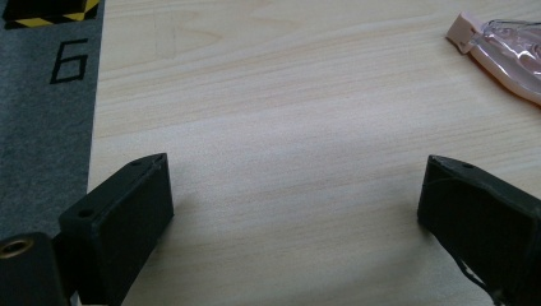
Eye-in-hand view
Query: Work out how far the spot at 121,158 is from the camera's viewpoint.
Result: Somewhere near 10.9cm.
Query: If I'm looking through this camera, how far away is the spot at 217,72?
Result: About 13.1cm from the camera.
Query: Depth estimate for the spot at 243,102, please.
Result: Around 12.2cm.
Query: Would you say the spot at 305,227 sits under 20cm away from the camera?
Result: yes
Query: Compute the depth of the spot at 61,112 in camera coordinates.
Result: 72.3cm, roughly.
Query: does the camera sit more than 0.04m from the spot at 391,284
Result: yes
